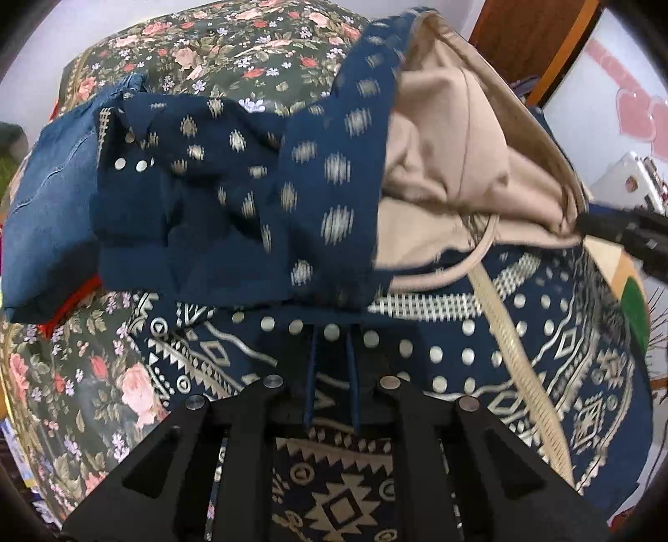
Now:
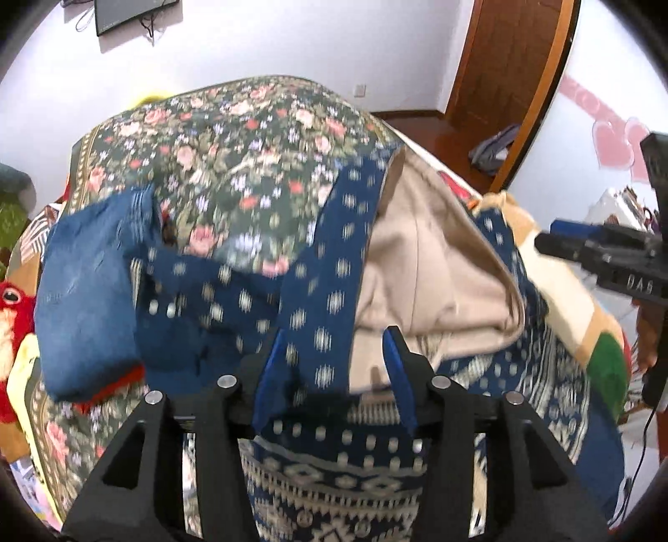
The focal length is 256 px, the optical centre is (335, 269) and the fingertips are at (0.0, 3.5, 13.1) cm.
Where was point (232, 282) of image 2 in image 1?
[222, 116]
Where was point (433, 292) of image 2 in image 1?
[487, 153]
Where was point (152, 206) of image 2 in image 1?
[141, 84]
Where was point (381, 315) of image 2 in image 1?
[418, 178]
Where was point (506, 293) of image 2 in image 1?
[561, 192]
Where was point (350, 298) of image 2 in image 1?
[379, 119]
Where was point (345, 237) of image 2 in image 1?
[372, 63]
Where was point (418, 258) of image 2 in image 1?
[468, 107]
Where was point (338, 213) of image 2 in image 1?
[365, 48]
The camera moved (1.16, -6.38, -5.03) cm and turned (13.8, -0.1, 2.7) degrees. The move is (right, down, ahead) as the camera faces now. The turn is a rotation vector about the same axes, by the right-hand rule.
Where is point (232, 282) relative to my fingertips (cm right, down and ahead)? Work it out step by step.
Same point in image 1: (222, 116)
Lens distortion: too large to triangulate
Estimated depth ≈ 18.5 cm
Right of the camera ≈ -7.9 cm
Down from the camera ≈ 1.0 cm
Offset = (right, down, depth) − fingertips = (-7.9, 1.0, 18.5) − (0.0, 3.5, 13.1) = (-7.9, -2.5, 5.4) cm
Would closing now pinch that exact spot? no
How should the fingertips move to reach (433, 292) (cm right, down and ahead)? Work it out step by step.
Same point in image 1: (487, 153)
Lens distortion: too large to triangulate
Estimated depth ≈ 18.4 cm
Right of the camera ≈ 7.5 cm
Down from the camera ≈ 1.7 cm
Offset = (right, down, depth) − fingertips = (7.5, 1.7, 18.4) − (0.0, 3.5, 13.1) = (7.5, -1.8, 5.3) cm
Would closing now pinch that exact spot? no
